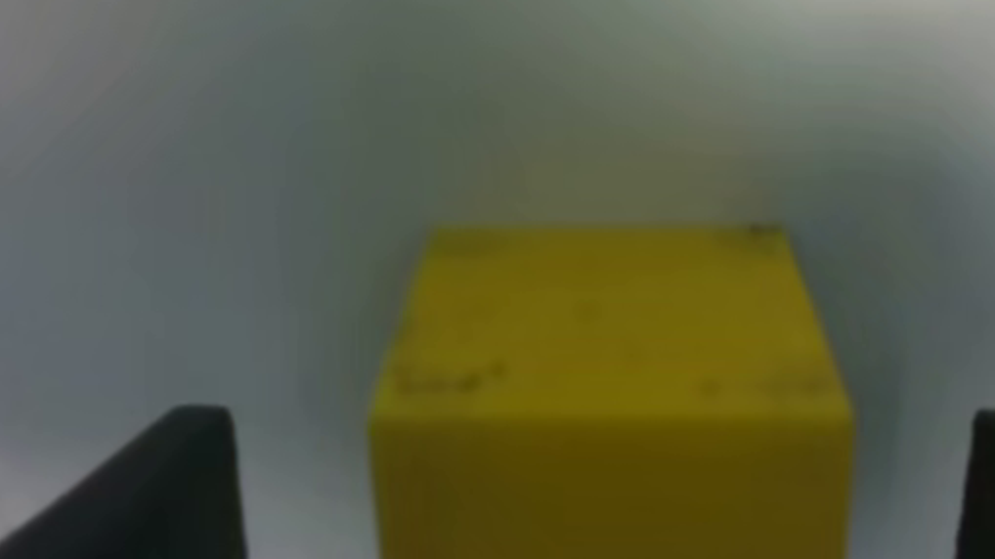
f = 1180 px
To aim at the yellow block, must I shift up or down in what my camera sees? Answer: Head up to aim at the yellow block.
